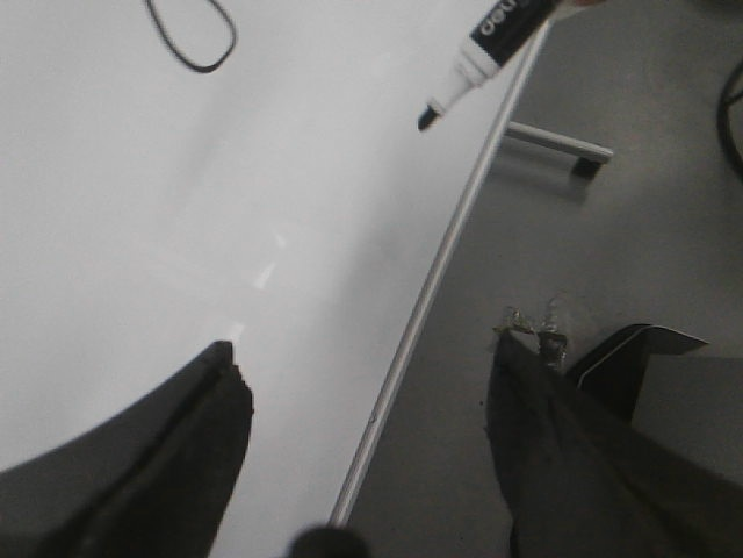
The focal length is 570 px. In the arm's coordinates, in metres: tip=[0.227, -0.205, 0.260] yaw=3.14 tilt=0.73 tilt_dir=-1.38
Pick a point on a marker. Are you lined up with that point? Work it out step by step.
Marker: at (509, 23)
Spot straight below the gripper: (447, 467)
Gap right in the picture ~ 0.037 m
Gap up in the picture ~ 0.119 m
Picture right, in the arm's axes = (cos(yaw), sin(yaw)) = (cos(3.14), sin(3.14)) = (-1.000, 0.002)
Picture up, in the arm's axes = (-sin(yaw), cos(yaw)) = (-0.002, -1.000)
Move = gap right * picture right + gap up * picture up = 0.037 * (-1.000, 0.002) + 0.119 * (-0.002, -1.000) = (-0.037, -0.119) m
Target = tip + move = (0.227, -0.205) + (-0.037, -0.119) = (0.190, -0.324) m
Distance to move = sqrt((-0.037)**2 + (-0.119)**2) = 0.125 m
Lined up (within 0.02 m)? 0.125 >= 0.02, so no
